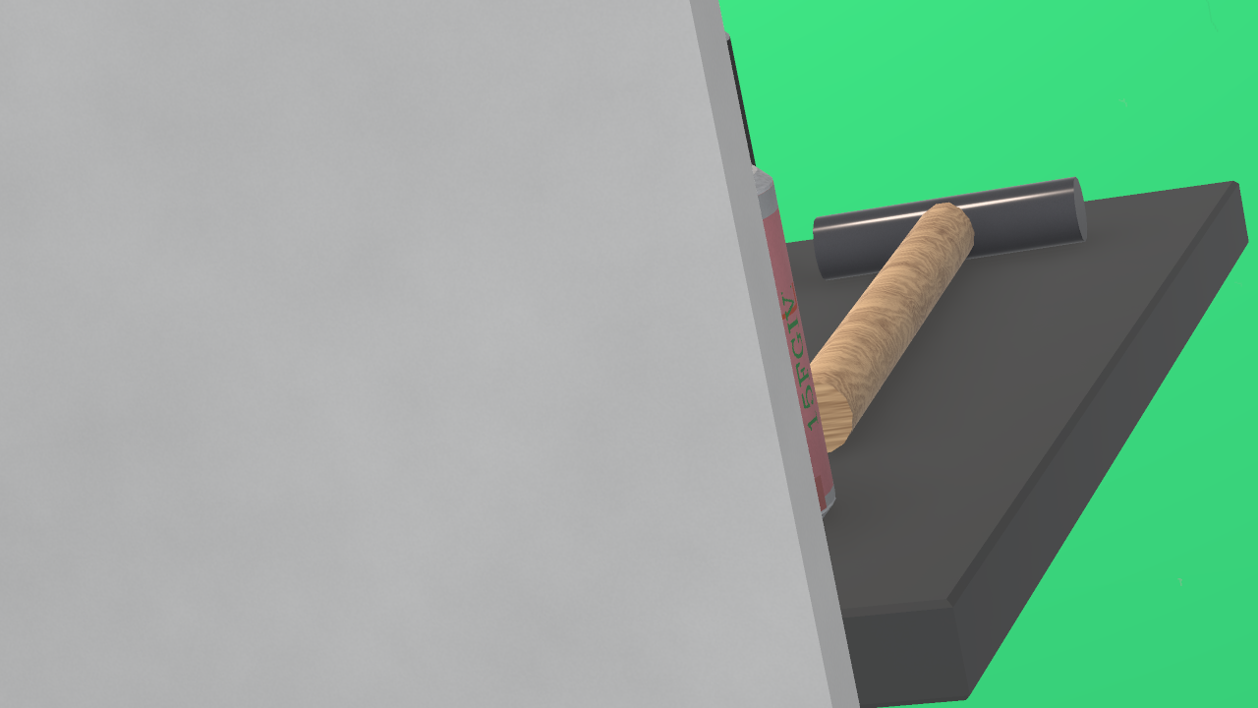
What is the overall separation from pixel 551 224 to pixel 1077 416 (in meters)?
0.37

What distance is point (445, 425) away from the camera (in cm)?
77.2

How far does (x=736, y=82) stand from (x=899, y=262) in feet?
0.53

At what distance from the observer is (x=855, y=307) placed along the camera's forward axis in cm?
118.8

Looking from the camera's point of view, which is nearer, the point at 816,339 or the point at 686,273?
the point at 686,273

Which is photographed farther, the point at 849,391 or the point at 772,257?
the point at 849,391

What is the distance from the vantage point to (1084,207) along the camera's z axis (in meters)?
1.35

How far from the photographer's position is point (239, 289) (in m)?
0.78

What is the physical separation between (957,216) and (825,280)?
0.232ft

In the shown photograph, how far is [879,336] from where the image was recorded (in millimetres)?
1148

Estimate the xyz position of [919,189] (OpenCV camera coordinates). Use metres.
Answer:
(0.161, -0.091, 1.811)

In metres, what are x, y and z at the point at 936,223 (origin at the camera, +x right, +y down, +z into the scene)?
(0.123, -0.052, 1.308)

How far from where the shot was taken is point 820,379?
108.3cm

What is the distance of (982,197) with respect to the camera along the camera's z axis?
1.34 meters

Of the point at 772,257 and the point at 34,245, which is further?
the point at 772,257

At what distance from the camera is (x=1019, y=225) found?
133.2 centimetres

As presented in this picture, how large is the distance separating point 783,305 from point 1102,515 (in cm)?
87.3

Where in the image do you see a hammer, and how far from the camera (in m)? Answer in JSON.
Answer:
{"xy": [918, 275], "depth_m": 1.233}
